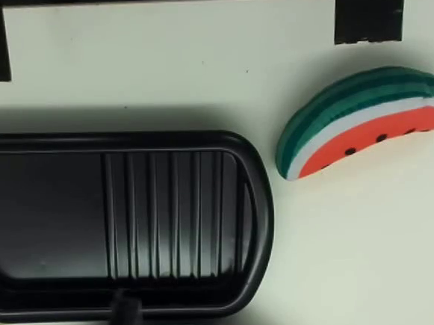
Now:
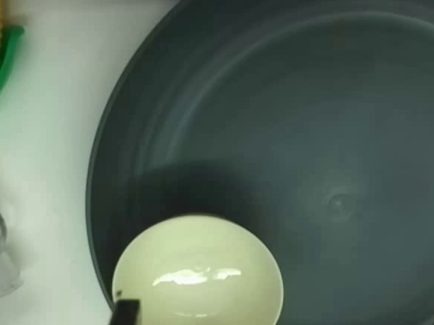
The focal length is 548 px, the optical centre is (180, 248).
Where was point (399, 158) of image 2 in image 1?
out of view
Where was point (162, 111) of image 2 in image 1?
out of view
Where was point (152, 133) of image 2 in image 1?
out of view
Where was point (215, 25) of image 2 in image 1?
out of view
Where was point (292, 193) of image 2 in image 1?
out of view
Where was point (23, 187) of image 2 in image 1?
out of view
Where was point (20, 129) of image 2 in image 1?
out of view
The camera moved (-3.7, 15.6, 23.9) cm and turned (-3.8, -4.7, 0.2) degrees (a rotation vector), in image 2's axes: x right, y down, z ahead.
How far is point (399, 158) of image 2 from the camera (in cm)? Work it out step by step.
Match in image 1: out of view, so can't triangulate
Depth by eye ≈ 27.5 cm
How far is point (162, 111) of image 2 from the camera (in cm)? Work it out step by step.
Match in image 1: out of view, so can't triangulate
Depth by eye ≈ 27.0 cm
